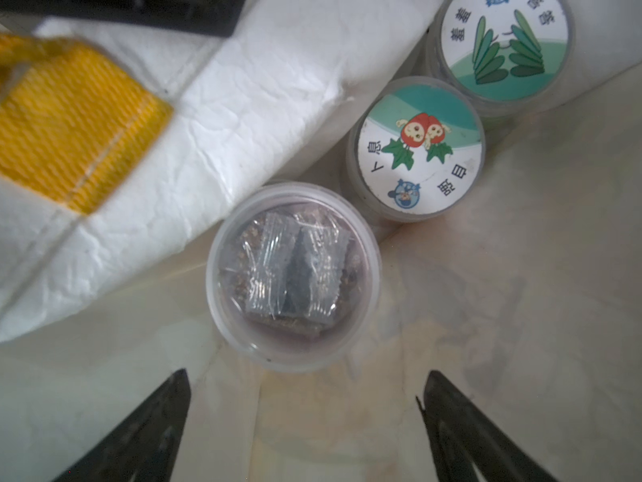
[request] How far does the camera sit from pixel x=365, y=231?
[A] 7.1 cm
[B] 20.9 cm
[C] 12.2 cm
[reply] C
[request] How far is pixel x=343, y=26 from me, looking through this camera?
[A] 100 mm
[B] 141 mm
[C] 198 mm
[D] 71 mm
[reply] A
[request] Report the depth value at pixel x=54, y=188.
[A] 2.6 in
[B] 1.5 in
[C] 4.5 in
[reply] A
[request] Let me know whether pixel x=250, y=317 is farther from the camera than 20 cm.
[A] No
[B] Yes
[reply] A
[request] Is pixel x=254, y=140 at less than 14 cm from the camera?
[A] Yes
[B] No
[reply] A
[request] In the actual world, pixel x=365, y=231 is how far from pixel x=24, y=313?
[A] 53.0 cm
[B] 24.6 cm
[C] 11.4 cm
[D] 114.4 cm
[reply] C
